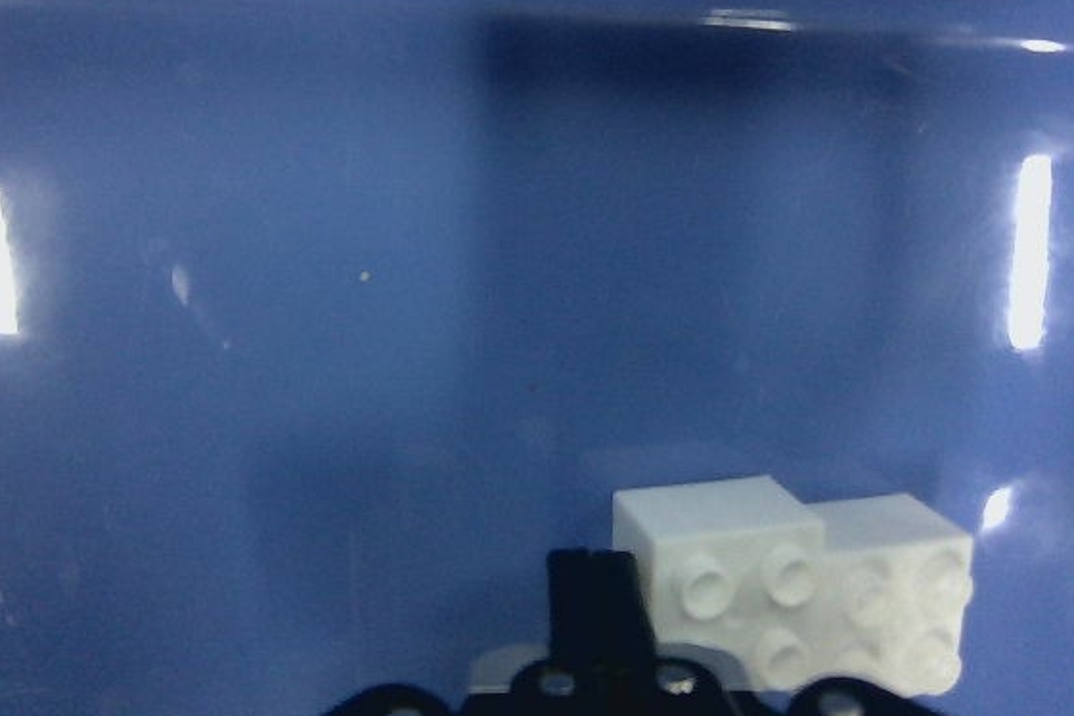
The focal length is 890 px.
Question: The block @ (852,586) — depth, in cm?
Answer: Approximately 15.4 cm.

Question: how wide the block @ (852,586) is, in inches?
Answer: Approximately 1.3 in.

